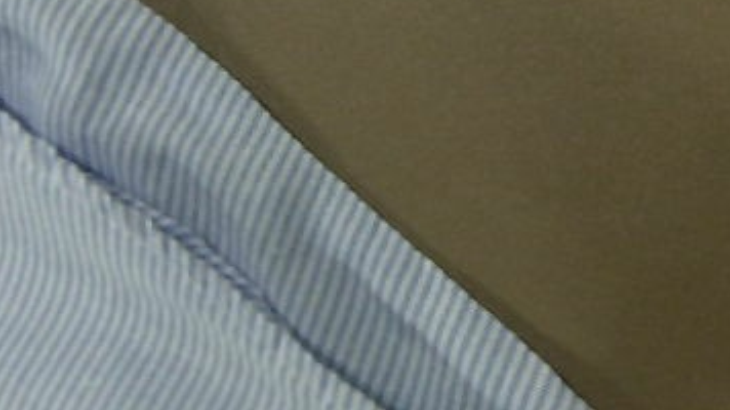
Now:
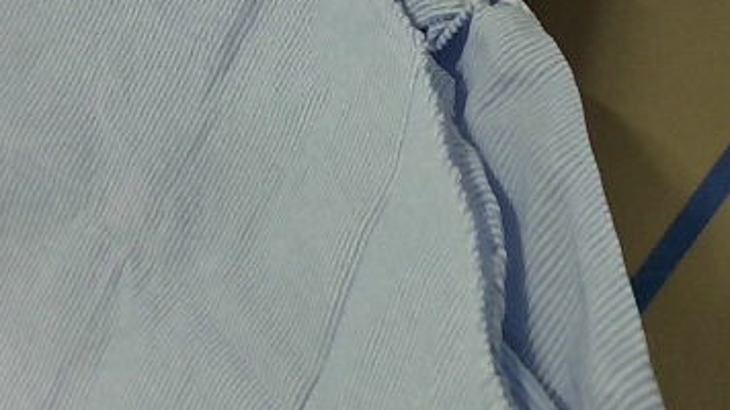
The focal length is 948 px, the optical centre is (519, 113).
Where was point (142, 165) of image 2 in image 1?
out of view
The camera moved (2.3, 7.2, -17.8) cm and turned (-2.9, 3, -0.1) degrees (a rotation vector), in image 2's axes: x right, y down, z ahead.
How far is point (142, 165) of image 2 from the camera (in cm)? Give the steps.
Same point in image 1: out of view, so can't triangulate
Estimated depth: about 32.3 cm
